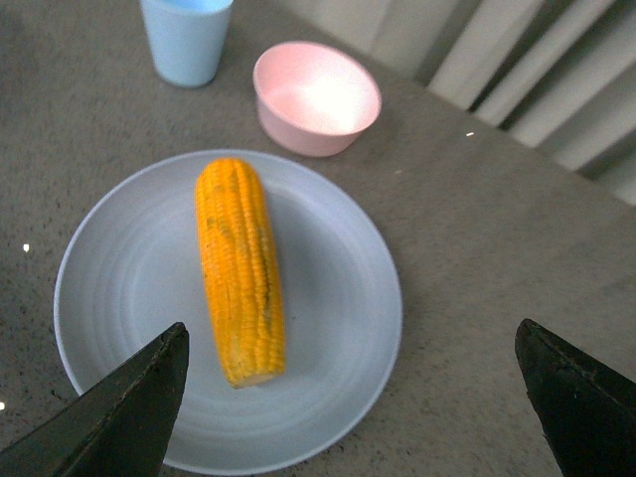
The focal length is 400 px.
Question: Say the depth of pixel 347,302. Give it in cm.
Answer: The estimated depth of pixel 347,302 from the camera is 30.3 cm.

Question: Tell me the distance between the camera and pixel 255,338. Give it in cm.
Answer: The camera's distance to pixel 255,338 comes out to 22.9 cm.

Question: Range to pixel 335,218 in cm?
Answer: From where the picture was taken, pixel 335,218 is about 32.7 cm away.

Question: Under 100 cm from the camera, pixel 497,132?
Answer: Yes.

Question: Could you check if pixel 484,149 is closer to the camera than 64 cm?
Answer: Yes.

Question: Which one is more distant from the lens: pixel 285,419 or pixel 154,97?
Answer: Comparing pixel 285,419 with pixel 154,97, the object at greater depth is pixel 154,97.

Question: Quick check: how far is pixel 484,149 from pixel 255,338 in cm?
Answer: Pixel 484,149 and pixel 255,338 are 38.4 cm apart.

